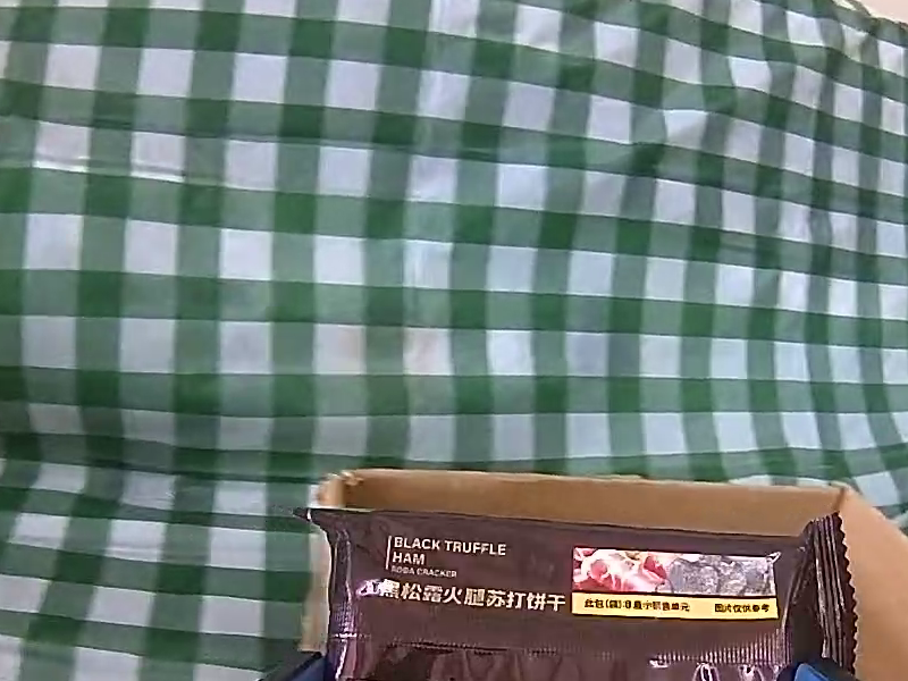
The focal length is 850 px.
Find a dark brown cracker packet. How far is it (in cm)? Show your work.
Position in the image: (488, 631)
Opposite edges: (328, 633), (855, 641)
Apparent size = √((855 - 328)² + (641 - 633)²) = 527 px
Physical size ≈ 8.8 cm
Distance = focal length · physical size / apparent size = 850 · 8.8 / 527 = 14.2 cm
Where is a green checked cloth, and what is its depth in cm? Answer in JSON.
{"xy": [192, 176], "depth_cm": 45.6}
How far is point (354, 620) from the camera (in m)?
0.14
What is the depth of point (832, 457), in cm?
67.0
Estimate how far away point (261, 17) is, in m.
0.45
